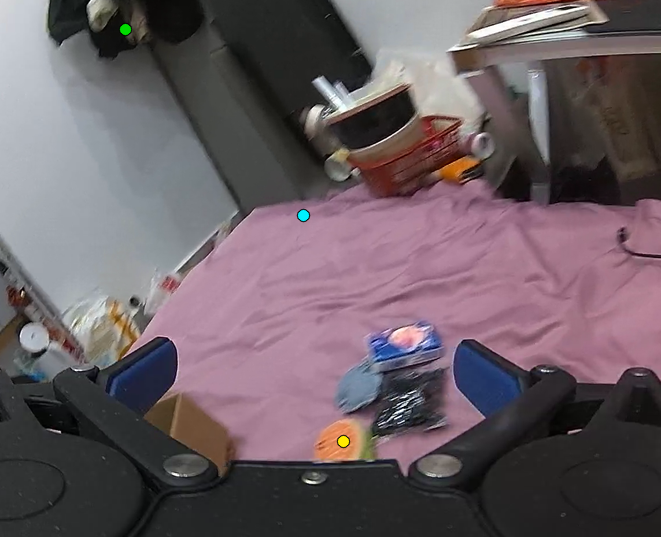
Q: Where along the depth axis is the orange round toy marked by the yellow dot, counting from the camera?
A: Around 35.9 cm.
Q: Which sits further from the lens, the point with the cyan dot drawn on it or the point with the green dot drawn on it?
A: My answer is the point with the green dot drawn on it.
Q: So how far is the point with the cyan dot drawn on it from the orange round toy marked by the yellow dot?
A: Around 49.8 cm, point to point.
